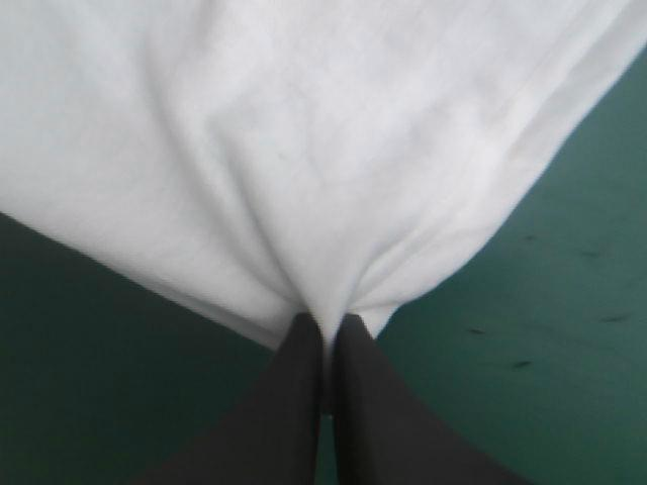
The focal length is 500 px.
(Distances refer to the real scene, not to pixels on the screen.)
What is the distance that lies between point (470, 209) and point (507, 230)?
0.02m

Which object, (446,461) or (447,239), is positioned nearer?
(446,461)

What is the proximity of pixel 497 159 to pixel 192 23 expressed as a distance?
9.1 cm

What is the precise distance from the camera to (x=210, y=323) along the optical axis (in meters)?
0.16

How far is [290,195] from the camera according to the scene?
13.4cm

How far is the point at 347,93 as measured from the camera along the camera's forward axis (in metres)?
0.14

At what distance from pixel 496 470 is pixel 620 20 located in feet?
0.41

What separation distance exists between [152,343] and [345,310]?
79 millimetres

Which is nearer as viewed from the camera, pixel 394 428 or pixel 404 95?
pixel 394 428

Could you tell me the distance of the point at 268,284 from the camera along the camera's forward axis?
0.14m

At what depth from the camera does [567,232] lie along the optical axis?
5.96 inches

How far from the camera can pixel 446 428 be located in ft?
0.24

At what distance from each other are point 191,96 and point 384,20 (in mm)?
57

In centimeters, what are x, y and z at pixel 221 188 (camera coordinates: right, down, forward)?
(-2.7, -0.8, 13.3)

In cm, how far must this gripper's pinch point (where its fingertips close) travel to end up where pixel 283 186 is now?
4.4

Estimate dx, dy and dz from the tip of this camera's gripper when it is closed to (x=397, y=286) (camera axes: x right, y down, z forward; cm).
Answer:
(2.0, -1.3, 1.7)

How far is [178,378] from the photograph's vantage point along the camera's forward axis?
169 mm

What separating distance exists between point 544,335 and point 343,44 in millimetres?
108

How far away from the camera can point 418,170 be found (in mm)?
136

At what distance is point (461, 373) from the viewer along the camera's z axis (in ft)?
0.53

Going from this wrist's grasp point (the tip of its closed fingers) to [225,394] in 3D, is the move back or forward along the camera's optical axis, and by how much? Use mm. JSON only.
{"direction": "forward", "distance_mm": 44}

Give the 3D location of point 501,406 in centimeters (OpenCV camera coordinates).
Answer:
(5.9, 6.1, 16.4)

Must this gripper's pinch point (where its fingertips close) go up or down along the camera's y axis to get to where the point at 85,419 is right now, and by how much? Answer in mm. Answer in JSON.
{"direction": "down", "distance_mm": 37}

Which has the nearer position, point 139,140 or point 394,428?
point 394,428

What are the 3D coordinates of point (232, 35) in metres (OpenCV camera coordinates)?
(-0.024, -0.050, 0.136)
